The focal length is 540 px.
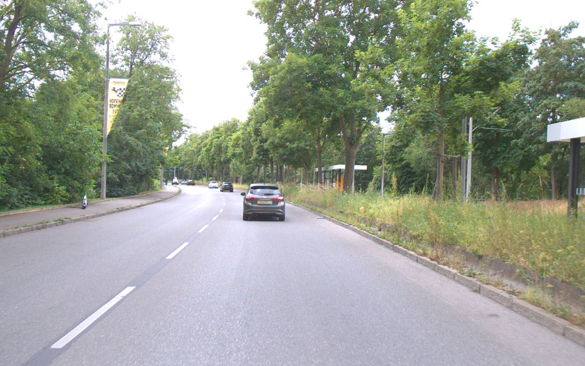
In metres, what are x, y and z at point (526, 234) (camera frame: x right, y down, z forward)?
(3.53, 0.73, 8.10)

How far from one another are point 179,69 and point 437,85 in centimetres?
3522

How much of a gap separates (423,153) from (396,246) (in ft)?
158

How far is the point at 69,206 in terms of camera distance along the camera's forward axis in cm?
2658

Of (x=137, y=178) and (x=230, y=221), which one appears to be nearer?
(x=230, y=221)

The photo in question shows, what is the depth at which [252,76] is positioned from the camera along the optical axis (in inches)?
1089

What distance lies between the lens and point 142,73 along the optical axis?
44.9 metres

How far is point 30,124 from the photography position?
22.9 m

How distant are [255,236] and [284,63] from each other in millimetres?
16061

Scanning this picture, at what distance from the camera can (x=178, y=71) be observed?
4701 centimetres

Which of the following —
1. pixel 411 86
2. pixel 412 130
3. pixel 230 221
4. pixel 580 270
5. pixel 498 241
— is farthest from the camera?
pixel 230 221

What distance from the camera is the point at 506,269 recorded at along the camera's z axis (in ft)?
26.8

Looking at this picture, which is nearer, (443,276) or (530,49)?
(443,276)

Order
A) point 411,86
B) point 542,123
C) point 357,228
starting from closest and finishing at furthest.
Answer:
1. point 411,86
2. point 357,228
3. point 542,123

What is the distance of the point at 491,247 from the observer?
29.4 ft

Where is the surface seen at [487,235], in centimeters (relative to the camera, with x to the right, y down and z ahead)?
(326, 82, 897)

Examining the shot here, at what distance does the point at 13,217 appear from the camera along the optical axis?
60.5 feet

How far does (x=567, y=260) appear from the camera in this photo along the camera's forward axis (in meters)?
6.66

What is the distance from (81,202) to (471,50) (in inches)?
865

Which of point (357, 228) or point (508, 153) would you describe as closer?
point (357, 228)

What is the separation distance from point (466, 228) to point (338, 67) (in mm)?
17269

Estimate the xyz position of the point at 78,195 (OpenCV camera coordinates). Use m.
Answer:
(-11.50, 0.62, 28.74)

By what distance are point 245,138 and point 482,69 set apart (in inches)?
2501
